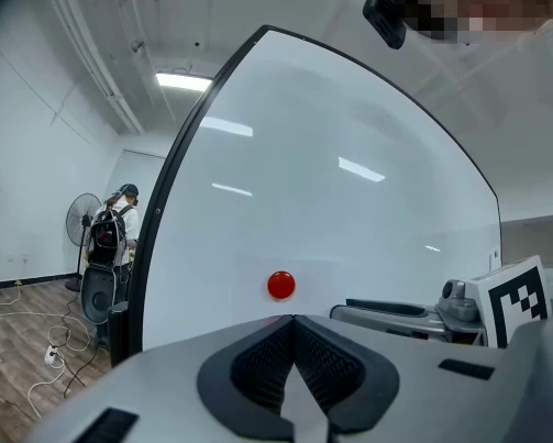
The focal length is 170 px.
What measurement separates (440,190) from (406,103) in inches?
8.87

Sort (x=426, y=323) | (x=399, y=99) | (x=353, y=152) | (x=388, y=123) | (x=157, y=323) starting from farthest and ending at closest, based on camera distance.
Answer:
(x=399, y=99)
(x=388, y=123)
(x=353, y=152)
(x=157, y=323)
(x=426, y=323)

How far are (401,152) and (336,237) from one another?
22.1 centimetres

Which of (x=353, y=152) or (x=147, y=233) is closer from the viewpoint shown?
(x=147, y=233)

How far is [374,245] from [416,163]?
0.21 meters

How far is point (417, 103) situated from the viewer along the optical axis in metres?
0.30

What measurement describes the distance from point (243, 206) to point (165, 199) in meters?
0.09

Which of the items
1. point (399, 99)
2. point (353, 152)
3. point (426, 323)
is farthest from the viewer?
point (399, 99)

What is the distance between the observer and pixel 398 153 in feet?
0.79

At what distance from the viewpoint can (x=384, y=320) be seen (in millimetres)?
102

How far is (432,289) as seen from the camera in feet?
0.69

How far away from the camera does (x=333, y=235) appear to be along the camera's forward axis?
0.20 metres

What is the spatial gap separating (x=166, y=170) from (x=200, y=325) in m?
0.18

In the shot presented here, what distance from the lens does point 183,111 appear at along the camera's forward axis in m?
2.36

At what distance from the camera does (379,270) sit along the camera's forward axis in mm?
198

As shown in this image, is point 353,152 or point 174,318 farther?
point 353,152

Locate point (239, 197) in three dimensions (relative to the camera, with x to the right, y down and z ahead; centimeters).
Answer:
(-4.2, -2.7, 18.5)

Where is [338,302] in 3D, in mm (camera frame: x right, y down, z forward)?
(75, 101, 182)

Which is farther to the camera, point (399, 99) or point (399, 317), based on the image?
point (399, 99)

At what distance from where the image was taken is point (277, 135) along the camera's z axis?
0.20m

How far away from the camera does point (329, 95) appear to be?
23.5cm

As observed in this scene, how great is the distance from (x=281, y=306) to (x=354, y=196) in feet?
0.55

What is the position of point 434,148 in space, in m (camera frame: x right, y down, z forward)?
(0.368, -0.183, 0.277)
